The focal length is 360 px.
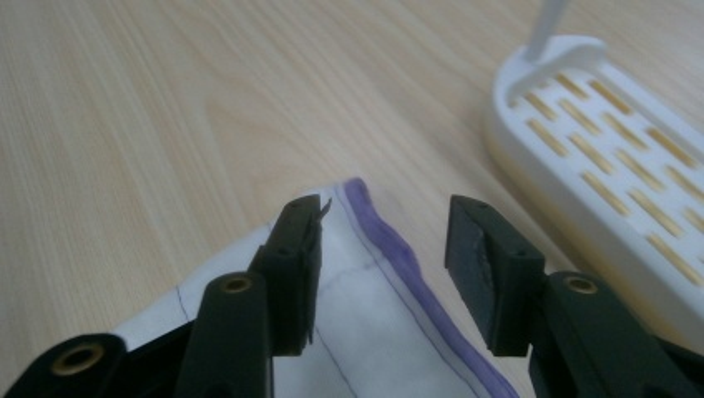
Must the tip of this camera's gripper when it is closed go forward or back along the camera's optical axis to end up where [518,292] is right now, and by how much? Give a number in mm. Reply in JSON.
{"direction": "back", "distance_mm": 41}

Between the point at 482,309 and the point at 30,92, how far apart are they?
0.274 m

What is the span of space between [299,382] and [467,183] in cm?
10.8

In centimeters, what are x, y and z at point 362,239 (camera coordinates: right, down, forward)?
(0.5, 1.8, 15.7)

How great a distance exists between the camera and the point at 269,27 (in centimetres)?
21.4

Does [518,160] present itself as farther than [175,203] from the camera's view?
No

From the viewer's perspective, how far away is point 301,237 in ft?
0.264

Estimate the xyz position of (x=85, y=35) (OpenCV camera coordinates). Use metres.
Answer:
(-0.170, -0.105, 0.229)

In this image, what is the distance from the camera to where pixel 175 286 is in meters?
0.159

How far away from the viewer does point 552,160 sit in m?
0.136

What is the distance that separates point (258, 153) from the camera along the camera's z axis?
0.592 ft

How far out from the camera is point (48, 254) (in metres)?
0.172

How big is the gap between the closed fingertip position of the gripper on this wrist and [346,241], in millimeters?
48

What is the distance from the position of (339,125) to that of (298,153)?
25 millimetres

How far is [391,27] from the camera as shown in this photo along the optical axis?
0.203m

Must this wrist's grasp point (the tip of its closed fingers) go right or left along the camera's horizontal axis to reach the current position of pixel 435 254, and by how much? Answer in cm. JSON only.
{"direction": "right", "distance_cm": 2.7}

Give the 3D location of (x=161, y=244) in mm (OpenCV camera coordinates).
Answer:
(-88, 21, 167)

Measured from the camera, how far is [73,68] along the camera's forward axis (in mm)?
219

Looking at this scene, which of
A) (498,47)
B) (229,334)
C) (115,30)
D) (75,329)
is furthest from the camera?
(115,30)

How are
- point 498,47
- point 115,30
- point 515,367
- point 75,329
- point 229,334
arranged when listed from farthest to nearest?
point 115,30, point 498,47, point 75,329, point 515,367, point 229,334

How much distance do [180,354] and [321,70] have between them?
165mm

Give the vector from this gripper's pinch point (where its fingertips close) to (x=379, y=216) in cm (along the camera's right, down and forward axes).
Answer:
(0.4, 0.1, 4.8)

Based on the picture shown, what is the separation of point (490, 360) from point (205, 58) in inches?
8.33

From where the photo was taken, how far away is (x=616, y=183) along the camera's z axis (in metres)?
0.142

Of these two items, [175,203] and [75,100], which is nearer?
[175,203]

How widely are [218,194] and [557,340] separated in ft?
0.501

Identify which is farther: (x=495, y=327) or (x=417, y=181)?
(x=417, y=181)
